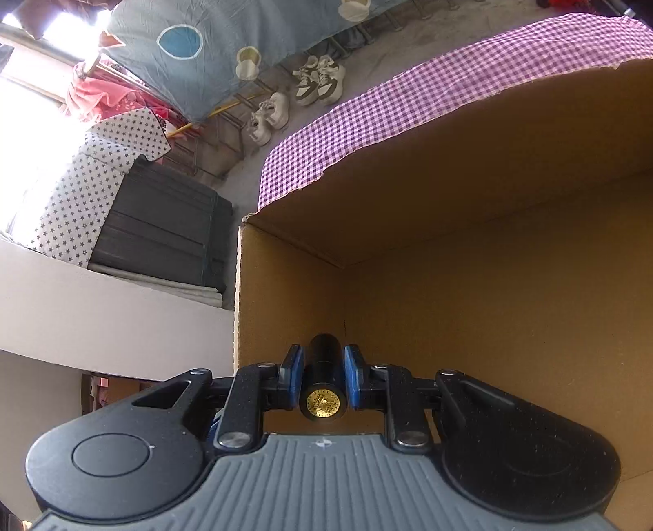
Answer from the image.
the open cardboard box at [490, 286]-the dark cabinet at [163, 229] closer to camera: the open cardboard box
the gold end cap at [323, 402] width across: 0.5 in
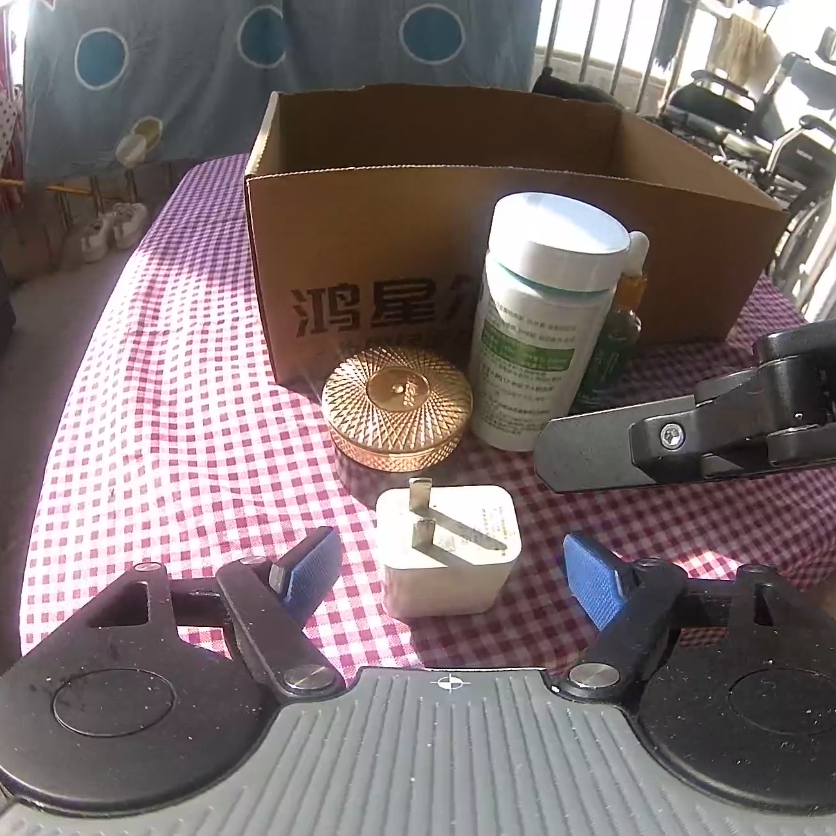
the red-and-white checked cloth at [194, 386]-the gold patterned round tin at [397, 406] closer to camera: the gold patterned round tin
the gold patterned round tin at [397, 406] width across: 2.1 in
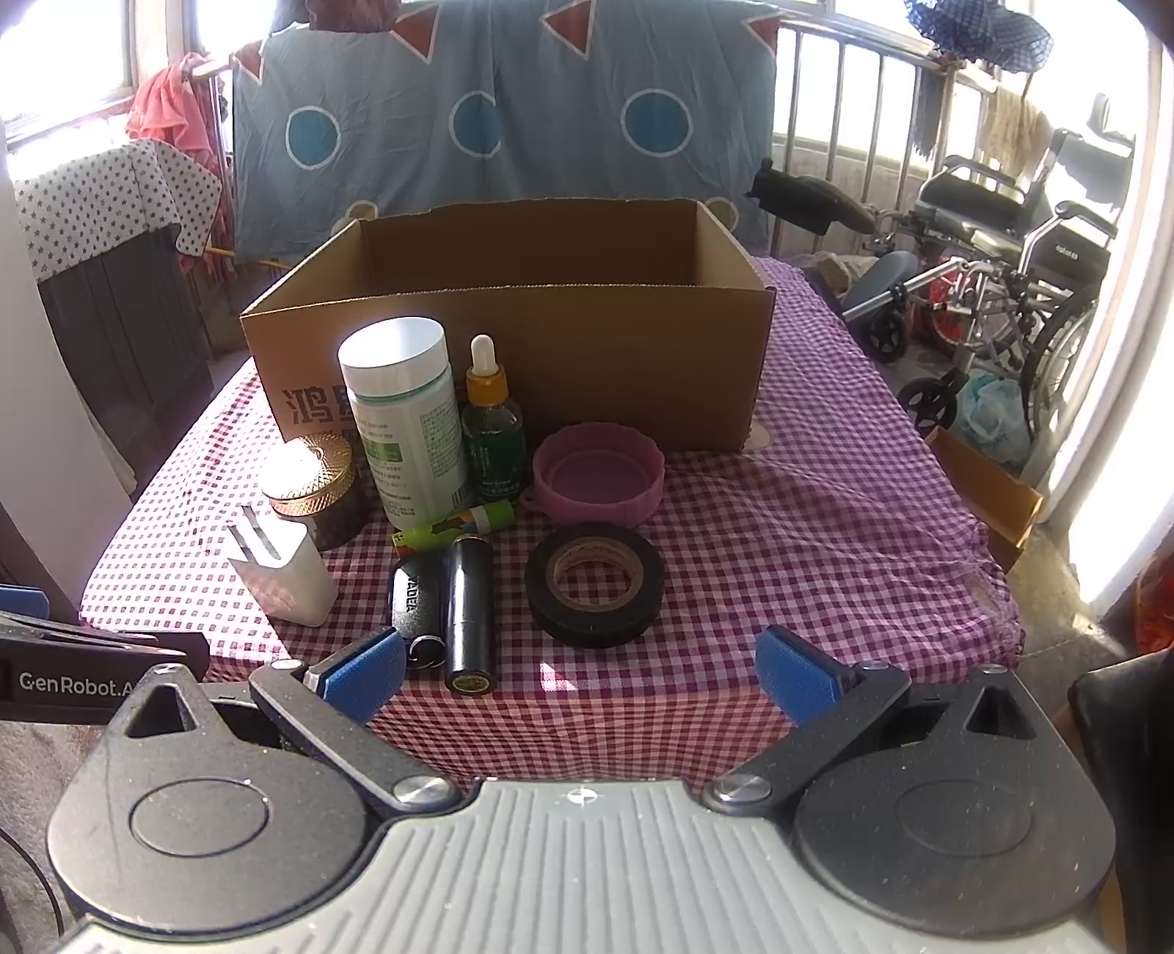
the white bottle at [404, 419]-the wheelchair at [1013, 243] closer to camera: the white bottle
